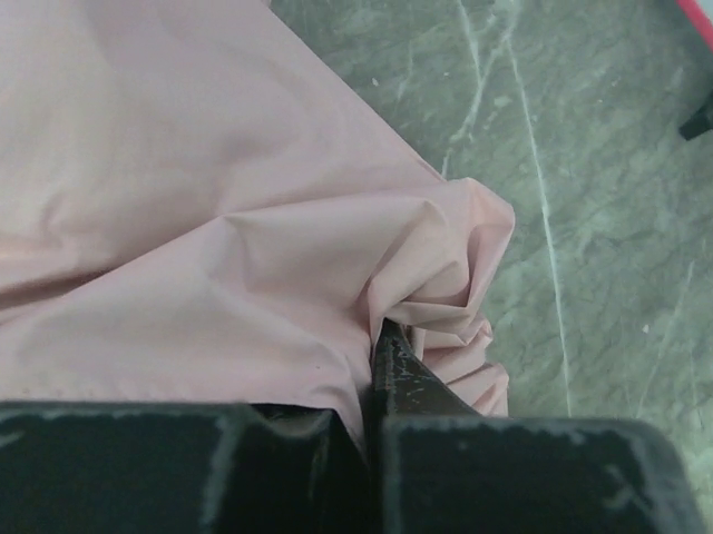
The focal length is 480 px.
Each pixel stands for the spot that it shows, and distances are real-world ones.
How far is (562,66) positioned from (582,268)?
102mm

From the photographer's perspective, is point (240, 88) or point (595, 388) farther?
point (595, 388)

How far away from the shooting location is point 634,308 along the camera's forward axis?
0.234 metres

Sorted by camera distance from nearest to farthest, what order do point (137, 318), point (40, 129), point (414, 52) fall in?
point (137, 318) < point (40, 129) < point (414, 52)

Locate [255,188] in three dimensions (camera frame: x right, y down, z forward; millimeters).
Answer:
(-35, -28, 172)

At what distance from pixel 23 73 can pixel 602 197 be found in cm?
24.5

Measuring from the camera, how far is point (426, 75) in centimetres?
22.2

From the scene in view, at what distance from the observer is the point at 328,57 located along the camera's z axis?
0.706ft

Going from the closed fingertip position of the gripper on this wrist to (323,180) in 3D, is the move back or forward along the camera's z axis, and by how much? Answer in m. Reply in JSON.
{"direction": "forward", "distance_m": 0.026}

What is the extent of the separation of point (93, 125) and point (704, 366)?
0.300m

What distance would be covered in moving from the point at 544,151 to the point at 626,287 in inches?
3.20

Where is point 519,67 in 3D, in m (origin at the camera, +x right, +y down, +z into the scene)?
(0.080, -0.098, 0.230)

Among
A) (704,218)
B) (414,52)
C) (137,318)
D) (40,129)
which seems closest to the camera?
(137,318)

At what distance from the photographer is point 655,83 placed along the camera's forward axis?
0.793 feet

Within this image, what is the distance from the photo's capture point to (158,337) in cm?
14.1

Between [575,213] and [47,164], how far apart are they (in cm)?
22.0

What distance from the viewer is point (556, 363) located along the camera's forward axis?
8.90 inches

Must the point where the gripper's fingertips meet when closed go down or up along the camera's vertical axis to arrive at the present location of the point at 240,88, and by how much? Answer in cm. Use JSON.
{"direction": "up", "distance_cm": 8.3}

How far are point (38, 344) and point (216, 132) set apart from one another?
86mm

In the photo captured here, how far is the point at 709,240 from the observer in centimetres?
24.3

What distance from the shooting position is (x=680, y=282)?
9.41 inches

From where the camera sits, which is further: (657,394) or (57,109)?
(657,394)

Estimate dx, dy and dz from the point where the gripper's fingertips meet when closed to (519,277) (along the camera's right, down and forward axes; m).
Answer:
(0.072, -0.013, 0.076)

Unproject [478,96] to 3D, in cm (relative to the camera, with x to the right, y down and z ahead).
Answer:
(5.9, -8.2, 22.6)

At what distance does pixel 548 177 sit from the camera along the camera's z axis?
230 mm

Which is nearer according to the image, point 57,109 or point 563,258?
point 57,109

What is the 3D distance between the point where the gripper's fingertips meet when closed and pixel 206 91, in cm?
10.3
